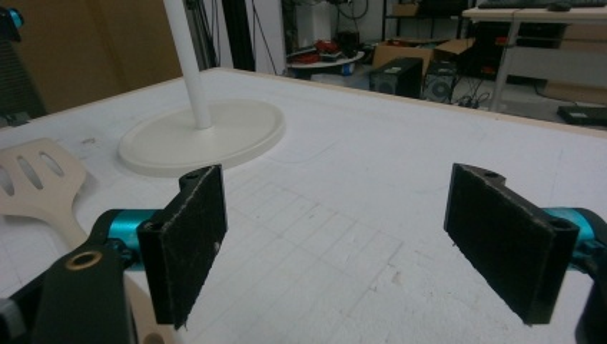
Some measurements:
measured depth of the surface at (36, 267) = 22.9 centimetres.
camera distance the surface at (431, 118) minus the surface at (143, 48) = -124.4 centimetres.
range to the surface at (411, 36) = 315.3 centimetres.
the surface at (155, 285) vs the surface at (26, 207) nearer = The surface at (155, 285).
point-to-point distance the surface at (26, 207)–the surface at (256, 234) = 20.6 centimetres.
